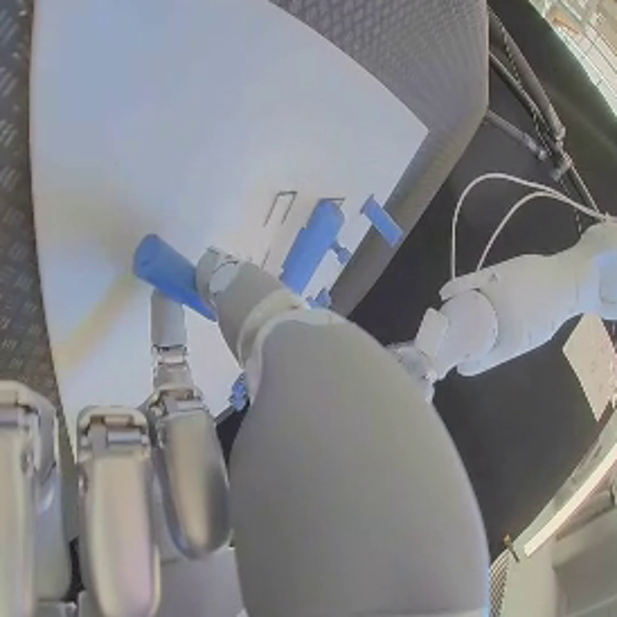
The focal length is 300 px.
Tell me the distance from the viewpoint to the spot at (1,248). Reply in plain English. -> The camera sees the spot at (1,248) at a depth of 0.065 meters.
how far away is the spot at (440,138) from the camera in this shot
Reply in plain English. -> The distance from the camera to the spot at (440,138) is 0.427 meters.
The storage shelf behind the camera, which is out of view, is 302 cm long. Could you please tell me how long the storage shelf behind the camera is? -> The storage shelf is 302 cm long.
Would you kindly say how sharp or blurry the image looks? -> Slightly soft and hazy
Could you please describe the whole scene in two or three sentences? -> A robotic hand with grey and metallic fingers is holding a blue cylindrical piece over a white board. Other blue pieces lie on or beside the board, and rectangular outlines are visible on its surface. Another white robotic arm with pale cables reaches in from the right, against a dark background.
how much further back is the spot at (266,233) compared to the spot at (172,127)
Reply in plain English. -> Taking the spot at (172,127) as the reference, the spot at (266,233) is farther away by 0.082 meters.
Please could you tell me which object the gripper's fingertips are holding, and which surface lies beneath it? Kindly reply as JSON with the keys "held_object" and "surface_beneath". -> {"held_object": "blue cylinder", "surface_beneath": "white board"}
How far away does the white plate at (156,84) sit from the point where this was shot? Reply in plain English. -> The camera is separated from the white plate at (156,84) by 0.081 meters.
